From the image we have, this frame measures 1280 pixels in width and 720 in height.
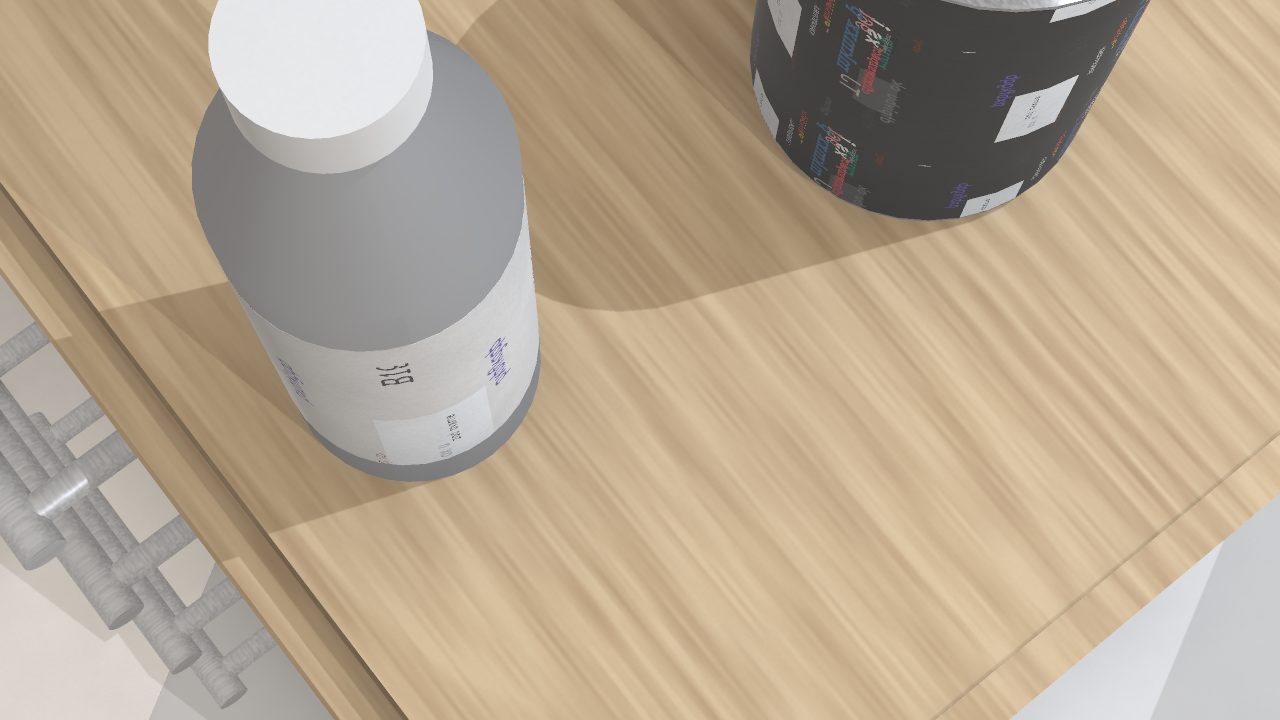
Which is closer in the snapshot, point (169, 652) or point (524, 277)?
point (524, 277)

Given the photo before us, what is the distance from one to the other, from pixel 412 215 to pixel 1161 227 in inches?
7.89

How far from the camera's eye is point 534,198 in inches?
17.86

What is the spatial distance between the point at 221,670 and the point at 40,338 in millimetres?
133

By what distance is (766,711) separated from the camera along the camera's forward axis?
424mm

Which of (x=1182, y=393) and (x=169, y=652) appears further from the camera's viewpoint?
(x=169, y=652)

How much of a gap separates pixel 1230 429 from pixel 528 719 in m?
0.158

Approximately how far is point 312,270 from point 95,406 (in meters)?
0.446

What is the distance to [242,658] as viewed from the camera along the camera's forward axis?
0.720 m

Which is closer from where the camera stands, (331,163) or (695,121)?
(331,163)

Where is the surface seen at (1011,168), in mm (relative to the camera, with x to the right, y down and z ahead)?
(75, -39, 427)

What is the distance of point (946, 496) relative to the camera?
1.433ft

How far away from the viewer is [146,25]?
46.4 cm

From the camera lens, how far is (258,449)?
17.21 inches

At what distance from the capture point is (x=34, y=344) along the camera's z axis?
2.178ft

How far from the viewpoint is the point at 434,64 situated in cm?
31.6

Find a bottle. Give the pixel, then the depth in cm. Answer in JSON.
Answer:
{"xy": [372, 228], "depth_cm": 31.5}

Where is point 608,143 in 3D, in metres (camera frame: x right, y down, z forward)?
(-0.007, -0.047, 0.458)
